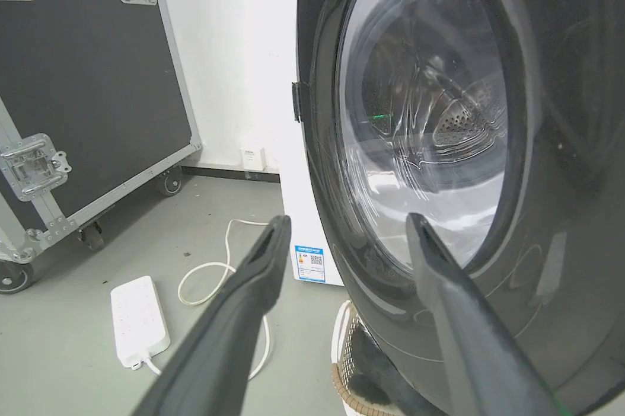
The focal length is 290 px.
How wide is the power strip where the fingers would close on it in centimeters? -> 10.4
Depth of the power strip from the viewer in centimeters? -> 59.5
